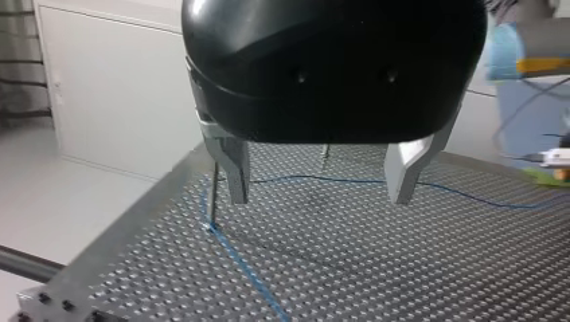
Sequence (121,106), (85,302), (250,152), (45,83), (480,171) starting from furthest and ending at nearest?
(45,83)
(121,106)
(480,171)
(250,152)
(85,302)

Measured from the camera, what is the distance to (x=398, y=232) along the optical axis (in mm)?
673

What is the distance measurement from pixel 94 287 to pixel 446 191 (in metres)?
0.642

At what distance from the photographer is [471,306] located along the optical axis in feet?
1.823

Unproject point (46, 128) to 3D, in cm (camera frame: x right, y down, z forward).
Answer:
(-126.2, -23.7, 212.8)

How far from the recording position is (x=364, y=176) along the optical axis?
817 millimetres

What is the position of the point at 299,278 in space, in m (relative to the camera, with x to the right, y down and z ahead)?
(0.013, 0.143, 0.556)

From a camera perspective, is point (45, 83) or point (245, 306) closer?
point (245, 306)

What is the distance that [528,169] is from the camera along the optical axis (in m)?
0.930

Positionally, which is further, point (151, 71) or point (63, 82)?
point (63, 82)

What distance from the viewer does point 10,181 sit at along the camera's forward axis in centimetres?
171.6

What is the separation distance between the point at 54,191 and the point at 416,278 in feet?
5.275

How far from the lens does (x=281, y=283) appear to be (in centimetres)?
54.3

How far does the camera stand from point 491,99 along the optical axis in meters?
1.313

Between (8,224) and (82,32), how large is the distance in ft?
2.525

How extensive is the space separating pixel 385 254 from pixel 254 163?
315 millimetres

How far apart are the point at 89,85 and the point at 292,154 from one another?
1.215 m

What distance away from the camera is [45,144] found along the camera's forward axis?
199.2 centimetres

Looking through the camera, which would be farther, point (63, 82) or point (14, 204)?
point (63, 82)

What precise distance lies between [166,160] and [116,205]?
27.4 cm

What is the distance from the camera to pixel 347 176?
80.8 cm

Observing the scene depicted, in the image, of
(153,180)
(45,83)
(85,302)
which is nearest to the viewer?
(85,302)

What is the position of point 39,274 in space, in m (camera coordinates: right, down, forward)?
(-0.329, 0.133, 0.539)
